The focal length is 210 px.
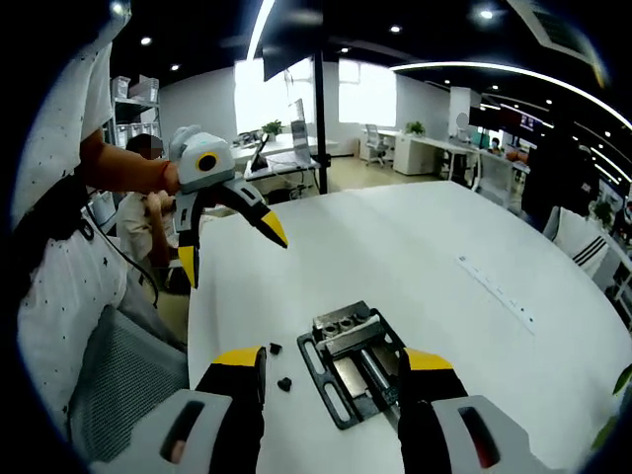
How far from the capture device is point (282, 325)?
12.38 inches

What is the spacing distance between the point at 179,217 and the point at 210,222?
45.1 centimetres

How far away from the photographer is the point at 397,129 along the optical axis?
4279 mm

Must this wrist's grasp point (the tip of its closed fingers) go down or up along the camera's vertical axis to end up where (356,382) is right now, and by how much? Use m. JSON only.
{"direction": "down", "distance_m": 0.096}

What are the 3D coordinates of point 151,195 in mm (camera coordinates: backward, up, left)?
(-576, 214, 667)

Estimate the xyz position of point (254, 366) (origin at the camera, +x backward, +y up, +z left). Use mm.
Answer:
(-78, -51, 31)

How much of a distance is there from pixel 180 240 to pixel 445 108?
664.7 centimetres

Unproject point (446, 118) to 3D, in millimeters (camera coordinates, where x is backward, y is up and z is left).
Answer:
(-4351, 3752, -3447)

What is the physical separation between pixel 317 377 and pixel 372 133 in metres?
4.273

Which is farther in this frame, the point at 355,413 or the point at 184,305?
the point at 184,305

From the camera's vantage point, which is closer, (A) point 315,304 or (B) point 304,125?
(A) point 315,304

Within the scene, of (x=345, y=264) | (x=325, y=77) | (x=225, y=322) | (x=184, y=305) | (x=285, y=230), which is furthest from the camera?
(x=325, y=77)

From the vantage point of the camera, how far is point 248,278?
401mm

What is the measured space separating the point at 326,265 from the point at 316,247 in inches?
2.67

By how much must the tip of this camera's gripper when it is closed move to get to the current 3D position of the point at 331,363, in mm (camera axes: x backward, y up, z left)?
(-116, -83, -3)

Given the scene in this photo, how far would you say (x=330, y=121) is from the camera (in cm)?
383.7

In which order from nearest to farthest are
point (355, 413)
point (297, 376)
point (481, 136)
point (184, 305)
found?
1. point (355, 413)
2. point (297, 376)
3. point (184, 305)
4. point (481, 136)

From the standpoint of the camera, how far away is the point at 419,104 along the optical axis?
3.982 meters

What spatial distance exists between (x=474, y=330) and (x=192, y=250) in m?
0.439

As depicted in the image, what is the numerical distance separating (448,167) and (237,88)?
4.336 meters

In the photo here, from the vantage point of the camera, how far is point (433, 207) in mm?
659

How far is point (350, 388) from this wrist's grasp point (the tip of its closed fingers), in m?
0.132

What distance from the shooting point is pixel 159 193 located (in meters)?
0.640

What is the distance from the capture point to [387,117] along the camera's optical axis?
4051 millimetres

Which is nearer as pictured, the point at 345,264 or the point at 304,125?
the point at 345,264

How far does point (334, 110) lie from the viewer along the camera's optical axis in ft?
12.151

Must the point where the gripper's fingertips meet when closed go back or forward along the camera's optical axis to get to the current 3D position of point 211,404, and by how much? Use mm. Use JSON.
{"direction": "back", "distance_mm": 76}
